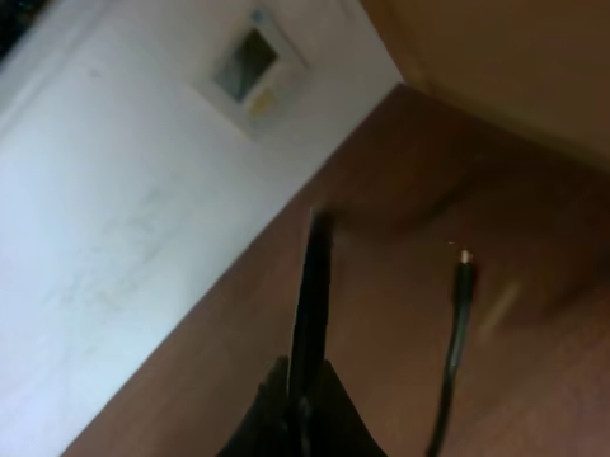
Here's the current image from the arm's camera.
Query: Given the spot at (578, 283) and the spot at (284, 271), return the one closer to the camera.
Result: The spot at (578, 283), I think.
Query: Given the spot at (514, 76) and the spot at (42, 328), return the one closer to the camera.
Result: The spot at (514, 76), I think.
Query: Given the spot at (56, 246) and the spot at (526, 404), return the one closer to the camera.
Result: The spot at (526, 404), I think.
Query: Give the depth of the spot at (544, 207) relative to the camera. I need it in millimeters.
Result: Estimated at 460 millimetres.
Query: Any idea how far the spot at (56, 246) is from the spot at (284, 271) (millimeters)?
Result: Estimated: 306 millimetres.
